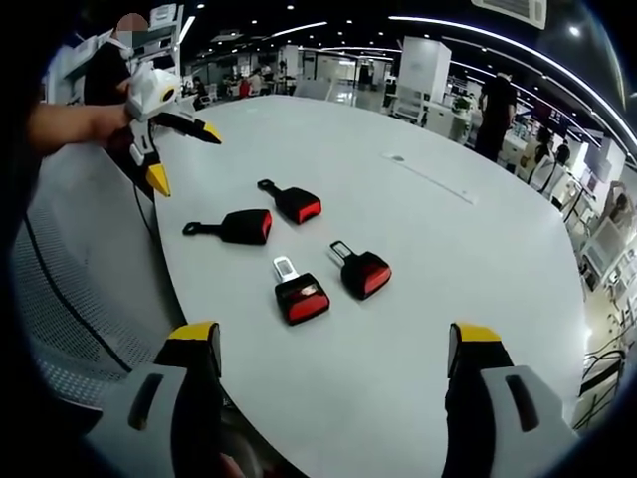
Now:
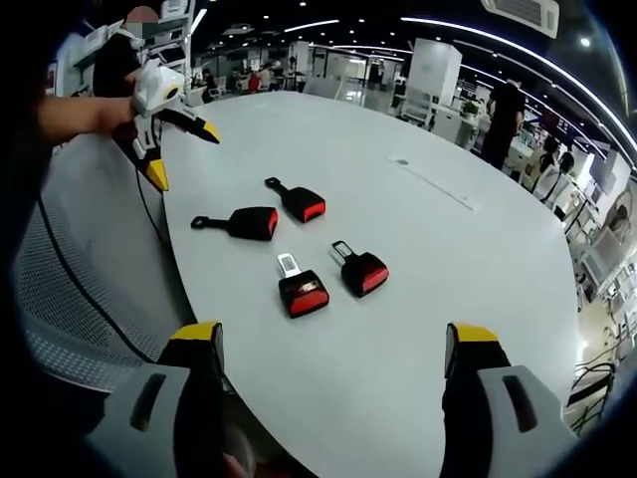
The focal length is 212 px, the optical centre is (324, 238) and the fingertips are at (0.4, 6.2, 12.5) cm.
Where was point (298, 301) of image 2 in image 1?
[297, 307]
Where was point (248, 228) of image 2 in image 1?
[241, 232]
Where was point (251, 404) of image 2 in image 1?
[251, 417]
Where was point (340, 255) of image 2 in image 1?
[339, 256]
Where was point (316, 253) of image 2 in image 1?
[313, 255]
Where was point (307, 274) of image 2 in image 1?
[305, 277]
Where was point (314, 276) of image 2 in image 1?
[312, 279]
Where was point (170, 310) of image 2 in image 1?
[165, 322]
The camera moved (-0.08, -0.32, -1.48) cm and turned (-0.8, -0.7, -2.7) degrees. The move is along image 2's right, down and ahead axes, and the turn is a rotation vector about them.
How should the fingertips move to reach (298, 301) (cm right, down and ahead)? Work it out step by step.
Same point in image 1: (297, 307)
Lens distortion: small
Without the rotation = (297, 307) rotated by (0.8, 0.7, 2.7) degrees = (297, 302)
Parallax in x = 297 - 298 = -1 px, too small to triangulate
Depth: about 23.6 cm
Right of the camera: about -3.0 cm
Down from the camera: about 7.3 cm
Offset = (right, down, depth) - fingertips = (-3.0, 7.3, 23.6) - (0.4, 6.2, 12.5) = (-3.4, 1.1, 11.1) cm
Between the fingers? no
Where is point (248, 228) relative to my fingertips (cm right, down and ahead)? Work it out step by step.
Same point in image 1: (241, 232)
Lens distortion: small
Without the rotation = (241, 232) rotated by (0.8, 0.7, 2.7) degrees = (244, 225)
Parallax in x = 244 - 248 = -4 px, too small to triangulate
Depth: about 31.2 cm
Right of the camera: about -11.8 cm
Down from the camera: about -1.6 cm
Offset = (right, down, depth) - fingertips = (-11.8, -1.6, 31.2) - (0.4, 6.2, 12.5) = (-12.2, -7.8, 18.7) cm
Between the fingers? no
